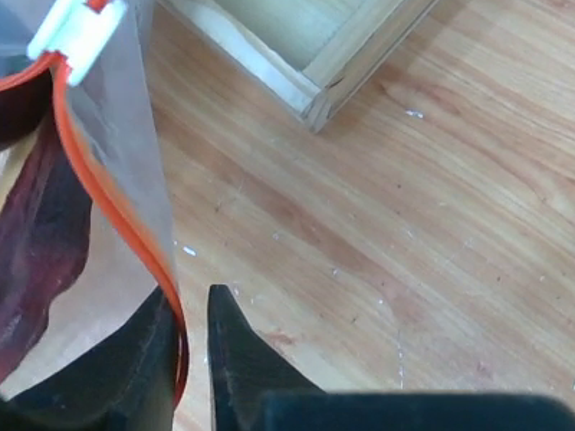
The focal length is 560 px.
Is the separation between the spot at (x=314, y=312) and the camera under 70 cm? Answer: Yes
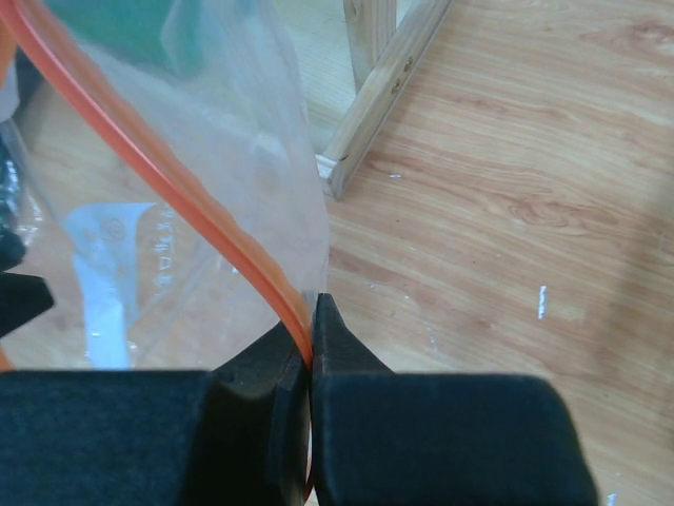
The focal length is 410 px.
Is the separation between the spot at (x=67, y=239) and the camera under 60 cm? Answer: Yes
